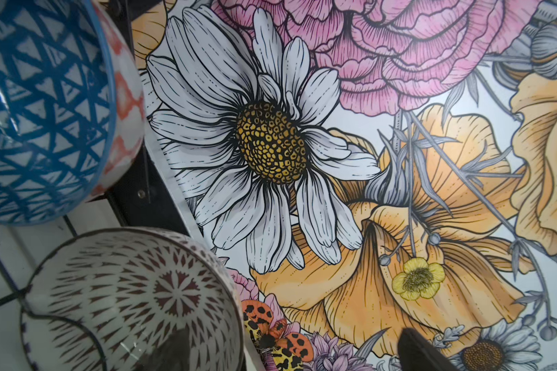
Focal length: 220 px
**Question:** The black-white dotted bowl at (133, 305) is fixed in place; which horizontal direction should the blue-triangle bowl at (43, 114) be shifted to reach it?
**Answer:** right

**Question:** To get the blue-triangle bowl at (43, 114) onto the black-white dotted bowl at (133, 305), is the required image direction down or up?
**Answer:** down

